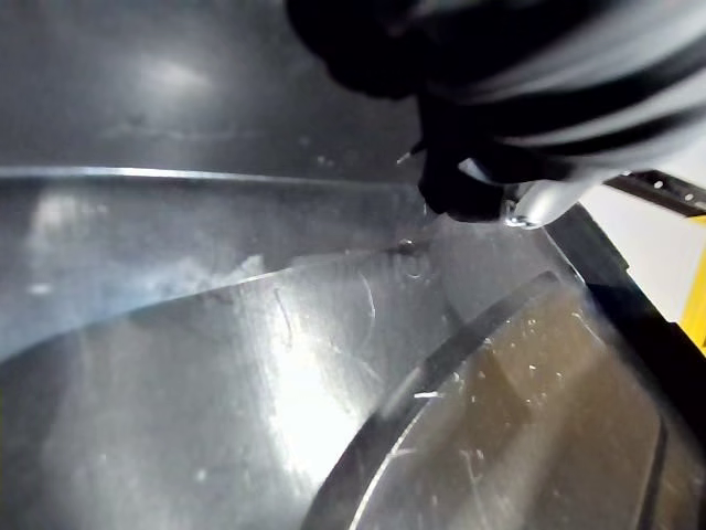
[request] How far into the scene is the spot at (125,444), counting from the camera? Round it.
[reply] Somewhere near 7 cm.
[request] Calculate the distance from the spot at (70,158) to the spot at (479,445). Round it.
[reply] Looks like 15 cm.
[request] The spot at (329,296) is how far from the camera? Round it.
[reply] Around 10 cm.
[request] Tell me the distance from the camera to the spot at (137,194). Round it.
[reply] Maybe 8 cm.
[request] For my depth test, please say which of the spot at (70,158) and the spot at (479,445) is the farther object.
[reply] The spot at (479,445) lies farther out.
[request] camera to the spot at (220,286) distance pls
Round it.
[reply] I'd estimate 8 cm.
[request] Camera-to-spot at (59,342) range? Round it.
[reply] Roughly 7 cm.
